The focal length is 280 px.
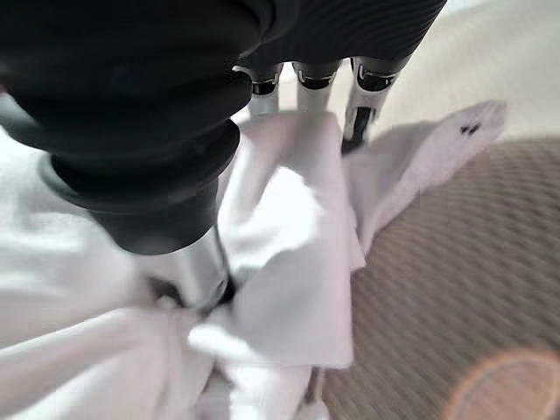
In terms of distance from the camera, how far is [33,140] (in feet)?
0.15

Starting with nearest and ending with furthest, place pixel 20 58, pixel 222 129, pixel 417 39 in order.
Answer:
pixel 20 58
pixel 222 129
pixel 417 39

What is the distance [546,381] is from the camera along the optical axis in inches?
2.76

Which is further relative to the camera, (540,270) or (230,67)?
(540,270)

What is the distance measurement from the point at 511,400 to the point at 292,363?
0.195 feet

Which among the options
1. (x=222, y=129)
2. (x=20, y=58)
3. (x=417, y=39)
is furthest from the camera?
(x=417, y=39)

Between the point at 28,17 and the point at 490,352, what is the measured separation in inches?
4.74

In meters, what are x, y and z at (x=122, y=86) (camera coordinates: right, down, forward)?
(-0.023, -0.022, 0.044)

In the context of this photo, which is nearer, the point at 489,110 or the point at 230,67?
the point at 230,67

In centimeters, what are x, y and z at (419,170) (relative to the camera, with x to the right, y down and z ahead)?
(6.0, -2.1, 10.8)

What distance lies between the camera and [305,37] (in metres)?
0.09

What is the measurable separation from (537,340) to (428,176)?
0.205ft

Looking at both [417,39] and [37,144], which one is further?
[417,39]

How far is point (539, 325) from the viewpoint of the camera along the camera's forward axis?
0.07 m

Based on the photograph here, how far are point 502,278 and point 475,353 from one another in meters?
0.02

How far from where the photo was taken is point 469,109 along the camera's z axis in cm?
11.2

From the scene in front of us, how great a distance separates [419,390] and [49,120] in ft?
0.36

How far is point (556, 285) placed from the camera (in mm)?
77

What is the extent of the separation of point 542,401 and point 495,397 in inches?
0.42

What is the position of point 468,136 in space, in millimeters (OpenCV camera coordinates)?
(82, -36, 112)

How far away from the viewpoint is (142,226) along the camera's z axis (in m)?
0.06

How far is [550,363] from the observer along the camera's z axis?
0.07 metres

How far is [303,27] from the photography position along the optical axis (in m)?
0.09
